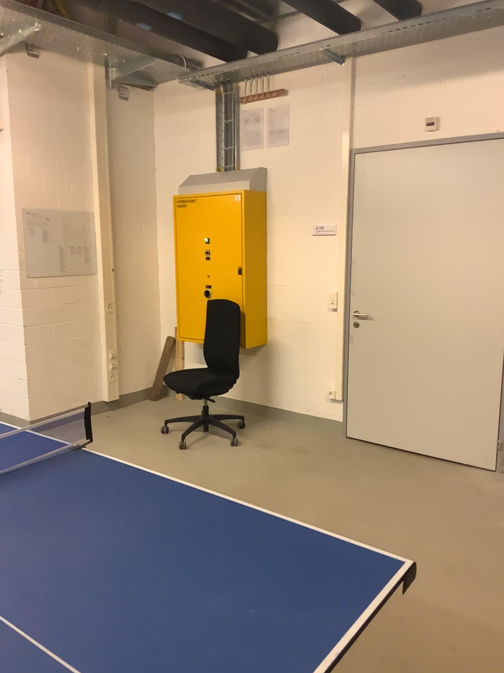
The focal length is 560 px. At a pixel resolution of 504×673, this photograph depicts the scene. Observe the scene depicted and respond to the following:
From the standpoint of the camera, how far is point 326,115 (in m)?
4.28

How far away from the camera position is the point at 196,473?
12.6 feet

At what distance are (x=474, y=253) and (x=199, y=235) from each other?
225cm

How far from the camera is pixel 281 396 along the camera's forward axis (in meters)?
4.95

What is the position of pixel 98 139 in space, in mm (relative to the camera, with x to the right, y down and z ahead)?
(-1336, -1711, 4872)

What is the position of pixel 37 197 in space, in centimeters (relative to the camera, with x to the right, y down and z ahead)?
(-171, -110, 446)

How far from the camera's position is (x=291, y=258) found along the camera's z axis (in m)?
4.66

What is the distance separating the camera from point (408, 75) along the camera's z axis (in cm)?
389

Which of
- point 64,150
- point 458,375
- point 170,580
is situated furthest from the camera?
point 64,150

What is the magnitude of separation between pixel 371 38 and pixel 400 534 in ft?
10.4

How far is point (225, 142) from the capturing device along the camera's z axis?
192 inches

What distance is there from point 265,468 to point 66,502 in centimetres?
232

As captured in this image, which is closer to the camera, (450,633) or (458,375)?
(450,633)

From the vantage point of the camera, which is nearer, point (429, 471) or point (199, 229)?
point (429, 471)

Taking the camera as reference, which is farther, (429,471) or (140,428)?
(140,428)

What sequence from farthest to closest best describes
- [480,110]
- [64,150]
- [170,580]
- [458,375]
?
[64,150] → [458,375] → [480,110] → [170,580]

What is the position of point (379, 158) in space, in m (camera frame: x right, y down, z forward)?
(0.93, -1.29, 4.07)

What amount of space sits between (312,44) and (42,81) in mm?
2139

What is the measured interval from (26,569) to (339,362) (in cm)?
335

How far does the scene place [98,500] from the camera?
1.77m

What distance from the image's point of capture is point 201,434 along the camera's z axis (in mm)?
4566

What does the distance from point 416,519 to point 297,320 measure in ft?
6.53

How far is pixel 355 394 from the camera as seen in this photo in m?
4.45
